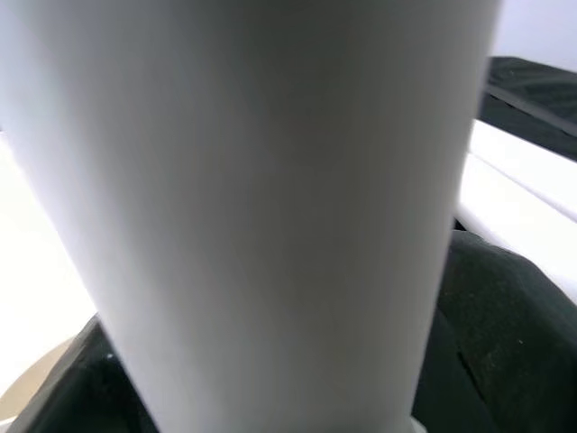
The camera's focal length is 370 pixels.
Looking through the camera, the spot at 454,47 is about 1.3 inches away.
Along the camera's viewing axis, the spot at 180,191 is 1.5 inches out.
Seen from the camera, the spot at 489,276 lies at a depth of 2.4 inches.
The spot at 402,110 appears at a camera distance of 1.4 inches.
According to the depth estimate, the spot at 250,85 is 1.3 inches from the camera.
